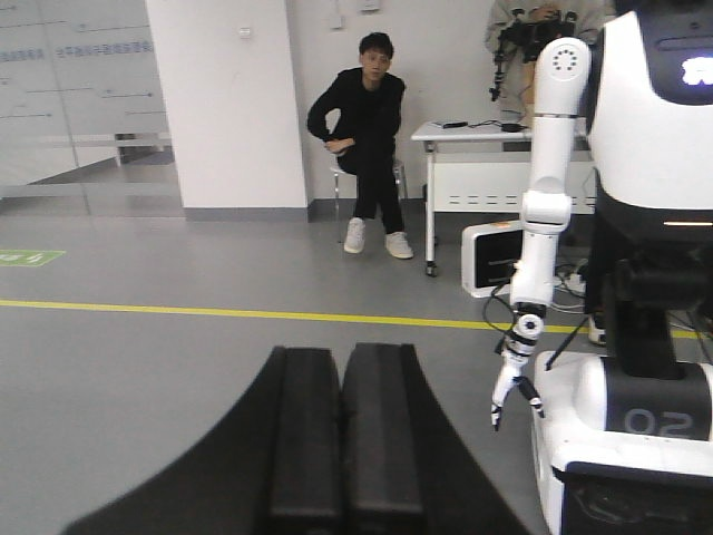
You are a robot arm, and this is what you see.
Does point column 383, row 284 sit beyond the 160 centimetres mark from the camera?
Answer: yes
